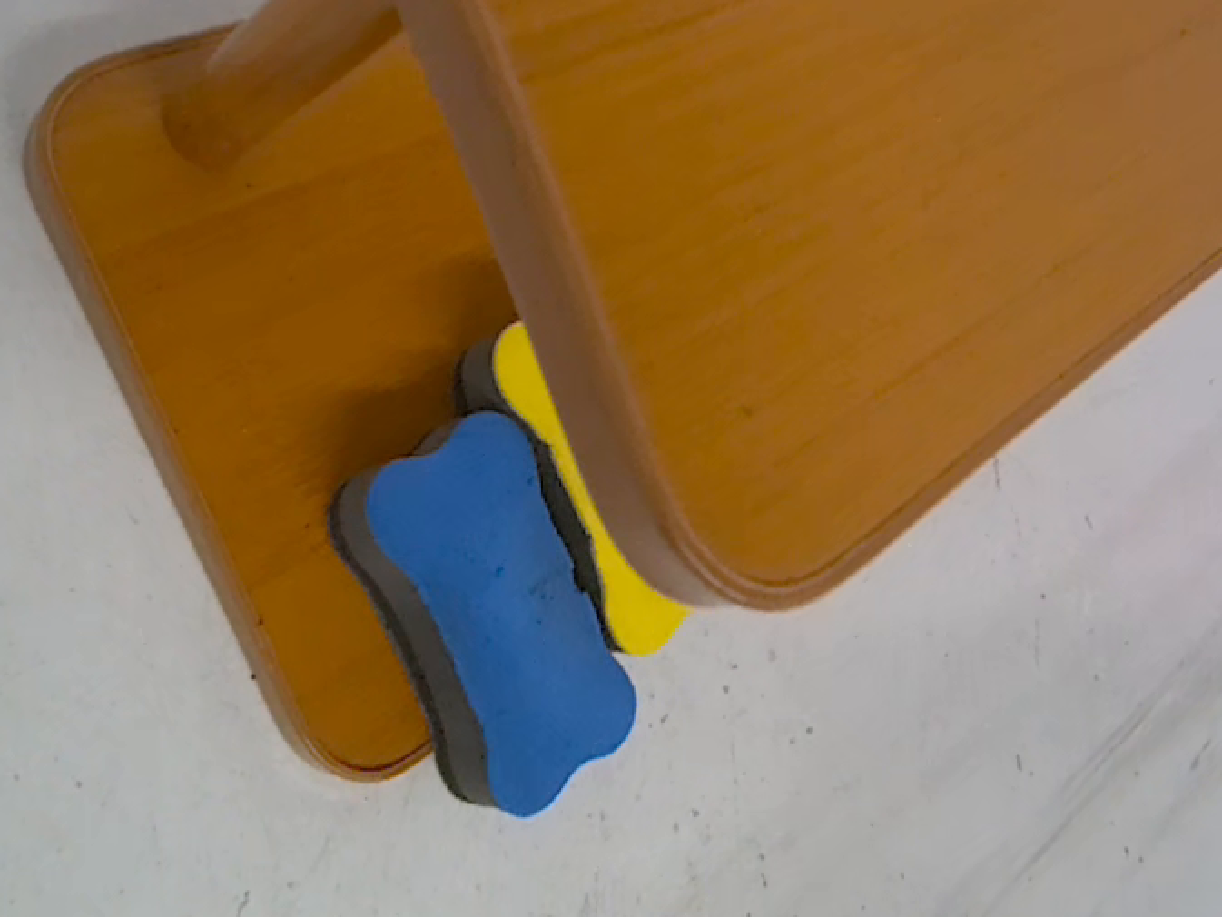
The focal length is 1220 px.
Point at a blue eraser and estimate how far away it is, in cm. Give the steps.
Pixel: (451, 540)
Opposite edges: (417, 453), (564, 783)
Size in pixels = sqrt((564 - 417)**2 + (783 - 453)**2) = 361 px
Real size ~ 6.8 cm
Depth = focal length * real size / size in pixels = 1220 * 6.8 / 361 = 23.0 cm
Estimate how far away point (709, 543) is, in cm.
11.9
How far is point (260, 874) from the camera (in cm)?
23.5
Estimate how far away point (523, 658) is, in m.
0.24
